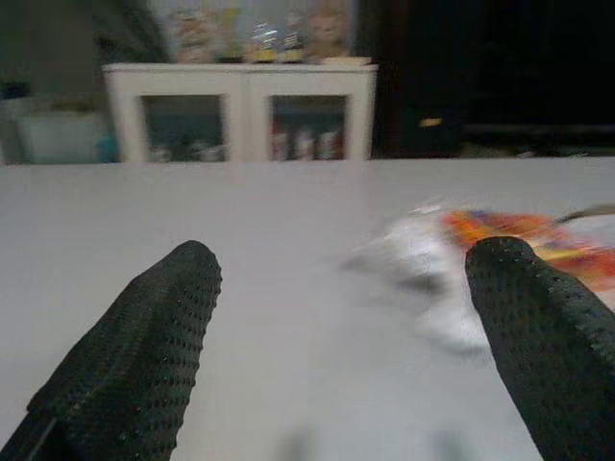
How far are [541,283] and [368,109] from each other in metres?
1.08

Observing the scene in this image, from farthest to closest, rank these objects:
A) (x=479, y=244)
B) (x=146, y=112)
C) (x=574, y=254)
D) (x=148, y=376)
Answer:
1. (x=146, y=112)
2. (x=574, y=254)
3. (x=479, y=244)
4. (x=148, y=376)

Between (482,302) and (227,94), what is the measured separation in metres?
1.03

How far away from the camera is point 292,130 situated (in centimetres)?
111.9

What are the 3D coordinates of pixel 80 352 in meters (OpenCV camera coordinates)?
(-0.036, 0.019, 0.061)

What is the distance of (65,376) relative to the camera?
0.06 meters

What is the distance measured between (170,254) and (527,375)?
8.0 centimetres

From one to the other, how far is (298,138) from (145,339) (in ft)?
3.63

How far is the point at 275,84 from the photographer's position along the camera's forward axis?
1025mm

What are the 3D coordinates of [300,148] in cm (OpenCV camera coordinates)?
(-3.1, -23.8, 114.6)

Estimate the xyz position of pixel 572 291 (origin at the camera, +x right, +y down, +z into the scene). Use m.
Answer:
(0.048, 0.011, 0.071)

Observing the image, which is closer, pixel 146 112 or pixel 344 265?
pixel 344 265

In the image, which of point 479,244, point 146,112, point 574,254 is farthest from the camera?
point 146,112

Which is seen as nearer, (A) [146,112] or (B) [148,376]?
(B) [148,376]

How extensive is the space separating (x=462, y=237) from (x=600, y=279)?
0.10 meters

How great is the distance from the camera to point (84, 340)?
0.207 feet

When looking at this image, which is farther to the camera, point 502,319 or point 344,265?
point 344,265

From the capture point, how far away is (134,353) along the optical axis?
0.06m

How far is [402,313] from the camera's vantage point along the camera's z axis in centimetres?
33.5

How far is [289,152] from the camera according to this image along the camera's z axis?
1.15 m

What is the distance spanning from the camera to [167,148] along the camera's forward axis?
107.6 cm

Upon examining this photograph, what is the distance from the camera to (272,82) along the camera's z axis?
1.02 m

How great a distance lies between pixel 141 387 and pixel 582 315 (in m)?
0.07
